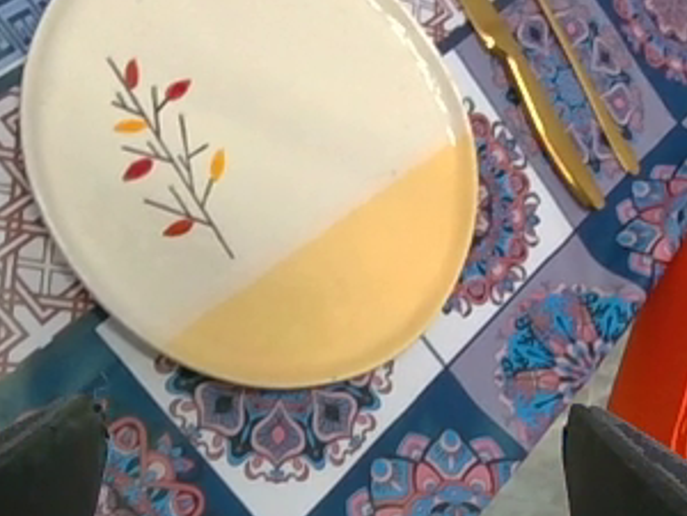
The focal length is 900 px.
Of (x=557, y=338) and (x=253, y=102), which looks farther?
(x=557, y=338)

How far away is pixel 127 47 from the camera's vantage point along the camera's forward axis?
36.9 cm

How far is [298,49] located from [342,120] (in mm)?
37

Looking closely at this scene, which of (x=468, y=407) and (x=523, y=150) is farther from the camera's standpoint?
(x=523, y=150)

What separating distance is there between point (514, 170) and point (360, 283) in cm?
12.0

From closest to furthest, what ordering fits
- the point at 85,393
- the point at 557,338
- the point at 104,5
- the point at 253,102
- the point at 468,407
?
the point at 85,393
the point at 104,5
the point at 253,102
the point at 468,407
the point at 557,338

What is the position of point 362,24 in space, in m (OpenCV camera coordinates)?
(0.009, -0.109, 0.428)

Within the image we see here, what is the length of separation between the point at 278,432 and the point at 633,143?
27.7 cm

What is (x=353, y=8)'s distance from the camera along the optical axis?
0.43 metres

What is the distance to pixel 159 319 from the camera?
350mm

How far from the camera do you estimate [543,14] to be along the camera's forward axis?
499 millimetres

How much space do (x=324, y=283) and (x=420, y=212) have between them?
0.208 feet

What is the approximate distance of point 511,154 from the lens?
0.47 metres

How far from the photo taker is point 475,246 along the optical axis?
1.452 feet

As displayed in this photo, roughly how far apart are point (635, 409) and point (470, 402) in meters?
0.09

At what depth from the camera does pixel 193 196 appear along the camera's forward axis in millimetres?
369

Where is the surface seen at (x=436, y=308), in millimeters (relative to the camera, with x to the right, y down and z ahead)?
(42, 23, 407)

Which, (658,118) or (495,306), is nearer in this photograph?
(495,306)

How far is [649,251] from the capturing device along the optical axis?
1.568ft

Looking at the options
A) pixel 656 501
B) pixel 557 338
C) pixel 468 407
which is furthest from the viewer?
pixel 557 338

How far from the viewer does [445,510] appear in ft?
1.29

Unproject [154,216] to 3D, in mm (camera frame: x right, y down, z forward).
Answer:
(-74, -16, 359)

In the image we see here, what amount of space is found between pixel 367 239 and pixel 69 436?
27.8cm
